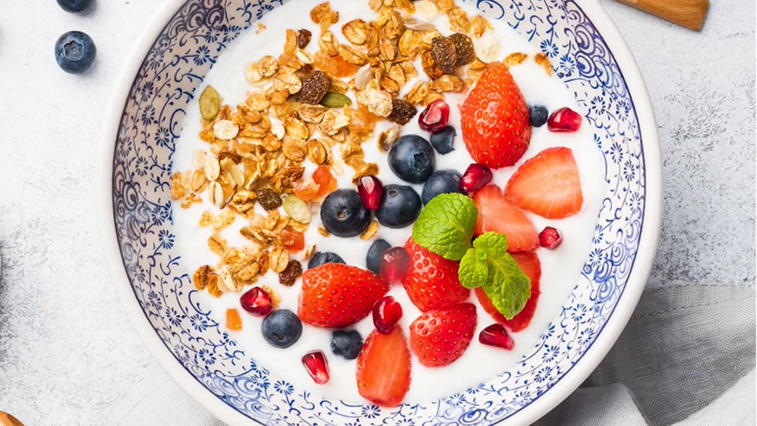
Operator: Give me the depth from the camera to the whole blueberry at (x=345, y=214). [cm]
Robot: Estimated at 39.6 cm.
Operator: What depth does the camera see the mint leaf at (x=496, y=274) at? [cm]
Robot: The depth is 38.4 cm.
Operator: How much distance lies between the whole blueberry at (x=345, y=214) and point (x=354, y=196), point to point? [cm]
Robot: ~0.7 cm
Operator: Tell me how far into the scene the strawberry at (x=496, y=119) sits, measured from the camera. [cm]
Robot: Maybe 39.3 cm.
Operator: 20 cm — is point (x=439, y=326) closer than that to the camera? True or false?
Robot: false
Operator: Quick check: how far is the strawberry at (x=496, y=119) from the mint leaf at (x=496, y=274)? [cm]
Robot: Close to 5.0 cm.
